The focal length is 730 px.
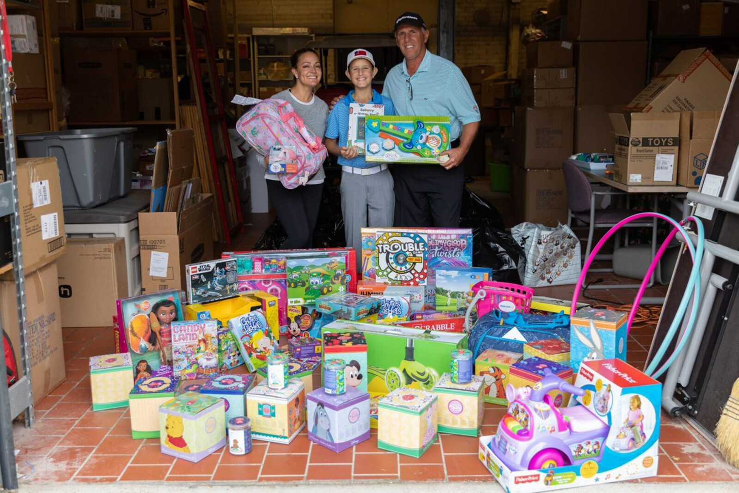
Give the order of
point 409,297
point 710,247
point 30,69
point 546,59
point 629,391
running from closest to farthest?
point 629,391, point 710,247, point 409,297, point 30,69, point 546,59

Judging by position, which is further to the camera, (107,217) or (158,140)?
(158,140)

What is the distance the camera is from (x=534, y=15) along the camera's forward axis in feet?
39.2

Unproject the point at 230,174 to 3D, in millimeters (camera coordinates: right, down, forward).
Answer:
(-1429, -740, 7449)

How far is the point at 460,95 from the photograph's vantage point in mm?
4434

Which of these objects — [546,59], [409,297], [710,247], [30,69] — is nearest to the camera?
[710,247]

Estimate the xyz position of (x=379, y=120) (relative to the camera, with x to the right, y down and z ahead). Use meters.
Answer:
(0.06, -0.74, 4.25)

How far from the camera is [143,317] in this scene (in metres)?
3.63

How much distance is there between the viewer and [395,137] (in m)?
4.24

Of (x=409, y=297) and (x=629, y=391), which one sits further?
(x=409, y=297)

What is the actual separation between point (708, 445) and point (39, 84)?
4.67 m

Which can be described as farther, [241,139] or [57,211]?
[241,139]

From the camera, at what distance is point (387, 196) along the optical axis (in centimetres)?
457

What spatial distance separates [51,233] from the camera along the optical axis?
3.48 m

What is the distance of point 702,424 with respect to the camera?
3.05m

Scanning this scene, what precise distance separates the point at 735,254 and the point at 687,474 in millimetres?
881

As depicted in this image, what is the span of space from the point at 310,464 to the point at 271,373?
0.42m

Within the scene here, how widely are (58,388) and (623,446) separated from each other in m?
2.67

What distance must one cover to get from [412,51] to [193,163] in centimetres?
188

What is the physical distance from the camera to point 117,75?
21.9ft

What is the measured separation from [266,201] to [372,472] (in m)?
6.36

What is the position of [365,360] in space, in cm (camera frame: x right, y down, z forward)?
(-2, 51, 321)

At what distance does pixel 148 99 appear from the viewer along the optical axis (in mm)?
6961
